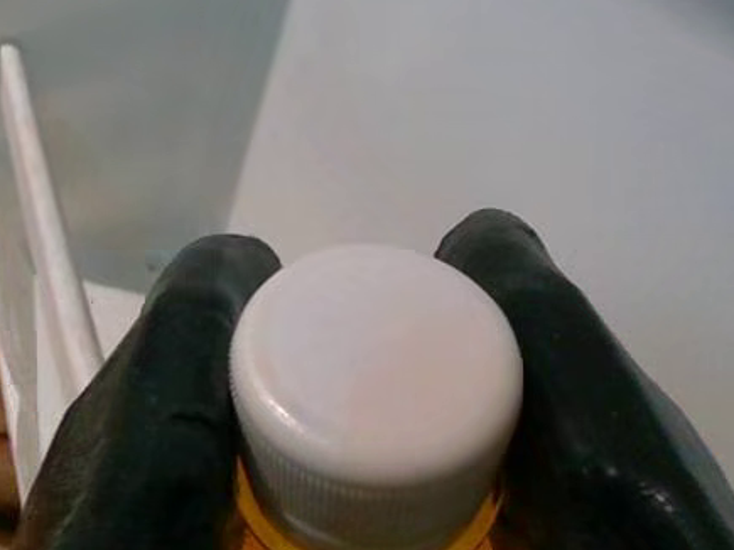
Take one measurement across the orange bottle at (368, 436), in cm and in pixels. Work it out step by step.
Physical size ≈ 2.4 cm
Edges: (243, 436), (508, 436)
Size in the image = 508 − 243 = 265 px
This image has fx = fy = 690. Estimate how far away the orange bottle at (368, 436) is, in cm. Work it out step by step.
Depth = focal length × physical size ÷ size in the image = 690 × 2.4 ÷ 265 = 6.2 cm
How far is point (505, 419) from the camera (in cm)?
6.1
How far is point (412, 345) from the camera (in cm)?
6.3
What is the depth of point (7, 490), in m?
0.430
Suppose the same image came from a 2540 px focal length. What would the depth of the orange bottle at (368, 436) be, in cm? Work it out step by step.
Depth = focal length × physical size ÷ size in the image = 2540 × 2.4 ÷ 265 = 23.0 cm
